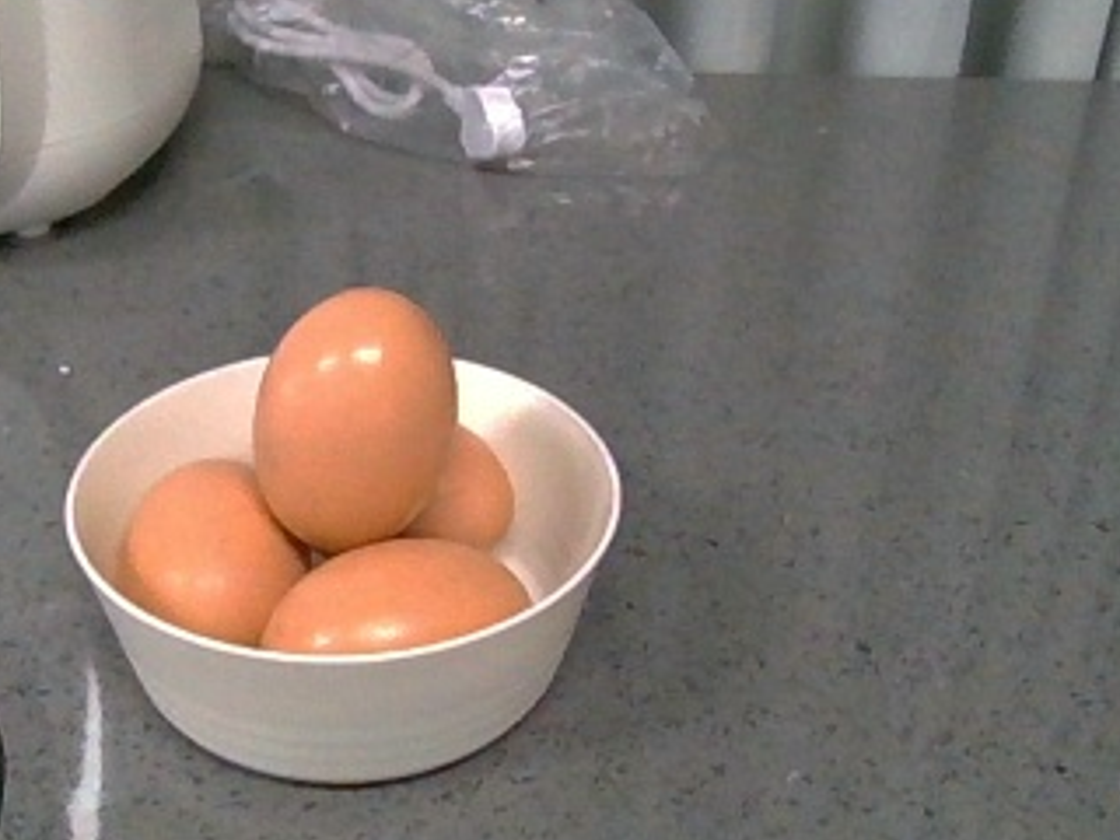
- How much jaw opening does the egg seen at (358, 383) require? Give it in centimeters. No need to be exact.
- About 4 centimeters.
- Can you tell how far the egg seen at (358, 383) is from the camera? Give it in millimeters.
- 281 millimeters.
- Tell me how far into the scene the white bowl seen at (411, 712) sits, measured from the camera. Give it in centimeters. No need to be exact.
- 27 centimeters.
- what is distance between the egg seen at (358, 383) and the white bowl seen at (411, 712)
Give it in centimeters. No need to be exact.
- They're about 7 centimeters apart.
